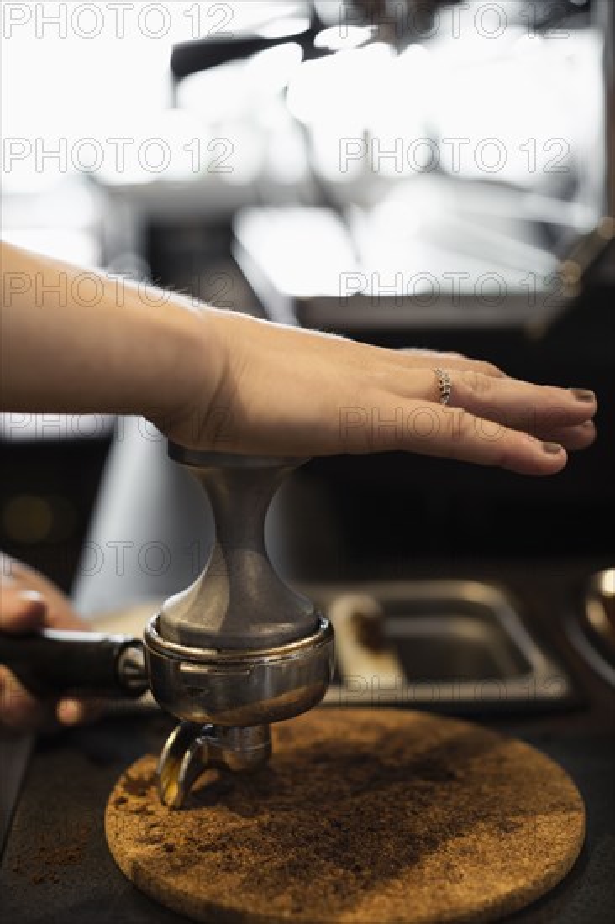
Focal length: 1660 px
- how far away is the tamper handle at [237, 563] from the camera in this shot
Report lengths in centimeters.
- 62.4 cm or so.
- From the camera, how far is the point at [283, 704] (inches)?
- Depth: 24.0 in.
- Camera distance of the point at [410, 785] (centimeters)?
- I'd estimate 66.8 cm.
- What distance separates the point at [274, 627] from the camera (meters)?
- Estimated at 0.610 m.
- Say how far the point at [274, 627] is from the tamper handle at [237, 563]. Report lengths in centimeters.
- Looks like 3.0 cm.
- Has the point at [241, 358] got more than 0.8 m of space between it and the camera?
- No
